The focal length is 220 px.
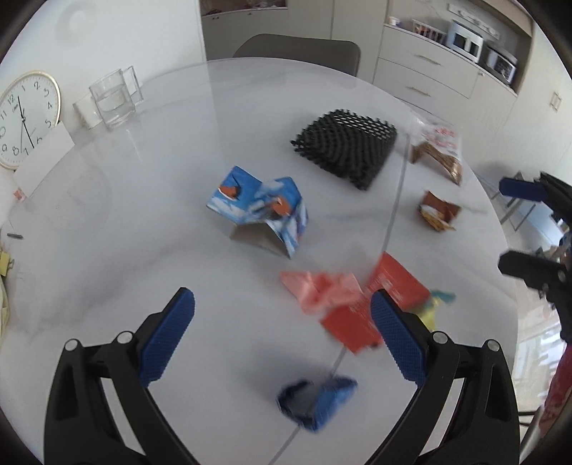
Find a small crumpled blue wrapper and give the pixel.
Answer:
[316,401]

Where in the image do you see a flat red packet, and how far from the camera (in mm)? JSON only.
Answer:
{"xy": [360, 322], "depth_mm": 145}

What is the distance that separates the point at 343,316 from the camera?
0.507 ft

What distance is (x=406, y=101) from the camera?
1.331 m

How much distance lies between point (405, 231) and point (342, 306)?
0.110 meters

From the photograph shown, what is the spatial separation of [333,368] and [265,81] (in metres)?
0.529

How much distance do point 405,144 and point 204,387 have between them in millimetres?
398

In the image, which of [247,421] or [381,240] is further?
[381,240]

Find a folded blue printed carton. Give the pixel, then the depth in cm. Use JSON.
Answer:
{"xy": [261, 211], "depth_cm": 16.7}

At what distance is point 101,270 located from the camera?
0.176 m

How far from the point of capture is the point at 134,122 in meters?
0.341

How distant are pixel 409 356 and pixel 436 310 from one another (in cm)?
13.8

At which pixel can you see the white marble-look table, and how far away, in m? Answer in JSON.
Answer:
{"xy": [125, 222], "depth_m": 0.209}

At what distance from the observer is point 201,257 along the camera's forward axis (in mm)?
189

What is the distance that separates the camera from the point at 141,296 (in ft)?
0.544

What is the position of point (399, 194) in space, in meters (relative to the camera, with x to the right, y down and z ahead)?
(0.139, -0.046, 0.232)

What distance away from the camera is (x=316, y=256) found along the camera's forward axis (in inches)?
7.50

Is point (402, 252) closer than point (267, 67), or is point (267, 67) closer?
point (402, 252)

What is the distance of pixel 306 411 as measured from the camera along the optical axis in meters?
0.122

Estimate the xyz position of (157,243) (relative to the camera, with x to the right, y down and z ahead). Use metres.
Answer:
(-0.124, 0.010, 0.195)

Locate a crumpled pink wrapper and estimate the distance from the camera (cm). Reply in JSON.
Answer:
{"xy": [321, 290], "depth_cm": 15.6}

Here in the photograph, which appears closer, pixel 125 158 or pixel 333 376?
pixel 333 376
